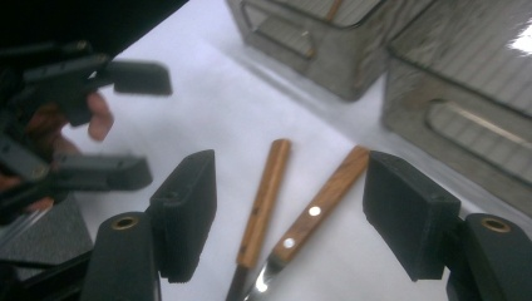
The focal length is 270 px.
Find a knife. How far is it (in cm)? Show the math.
Location: (336, 186)
Endpoints: (297, 218), (314, 231)
Size in the image = sqrt((314 - 297)**2 + (231 - 218)**2) = 21 px
Actual size ~ 1.3 cm
Distance from the camera = focal length * actual size / size in the image = 270 * 1.3 / 21 = 16.7 cm
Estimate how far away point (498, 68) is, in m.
0.205
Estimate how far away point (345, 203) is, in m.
0.193
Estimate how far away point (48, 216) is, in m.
1.109
